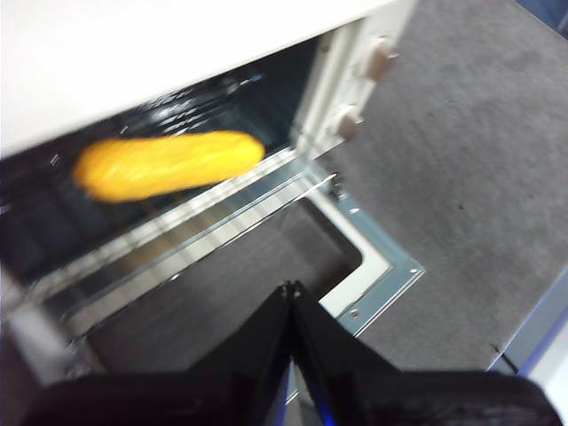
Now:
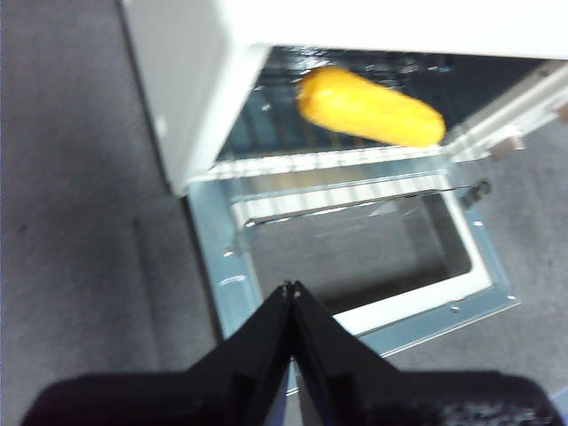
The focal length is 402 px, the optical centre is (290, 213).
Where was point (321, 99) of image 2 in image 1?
[95, 182]
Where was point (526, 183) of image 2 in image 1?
[408, 139]
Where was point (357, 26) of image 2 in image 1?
[1, 131]
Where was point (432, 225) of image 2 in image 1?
[321, 227]
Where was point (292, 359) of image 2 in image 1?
on the gripper
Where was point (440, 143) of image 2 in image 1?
[287, 148]
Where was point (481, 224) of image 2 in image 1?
[357, 209]
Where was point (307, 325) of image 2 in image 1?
on the gripper
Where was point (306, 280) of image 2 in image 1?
[198, 350]
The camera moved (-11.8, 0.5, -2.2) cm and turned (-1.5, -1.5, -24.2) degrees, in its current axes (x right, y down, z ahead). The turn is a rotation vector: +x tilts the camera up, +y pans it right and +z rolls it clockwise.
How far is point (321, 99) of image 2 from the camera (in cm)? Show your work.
In image 1: (95, 182)
Lens distortion: small
Without the rotation = (95, 182) rotated by (1.5, 1.5, 24.2) degrees = (138, 97)
Disparity in x = 138 − 321 = -183 px
Pixels from centre = 138 − 290 = -152 px
Depth = (focal length × move right − pixels from centre × move ahead) / disparity = (402 × (-11.8) − (-152) × (-2.2)) / (-183) = (-4743.6 − 334.4) / (-183) = -5078 / (-183) = 27.7 cm
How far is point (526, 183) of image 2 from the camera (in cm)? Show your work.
In image 1: (408, 139)
Lens distortion: small
Without the rotation = (408, 139) rotated by (1.5, 1.5, 24.2) degrees = (442, 186)
Disparity in x = 442 − 526 = -84 px
Pixels from centre = 442 − 290 = 152 px
Depth = (focal length × move right − pixels from centre × move ahead) / disparity = (402 × (-11.8) − 152 × (-2.2)) / (-84) = (-4743.6 − (-334.4)) / (-84) = -4409.2 / (-84) = 52.5 cm
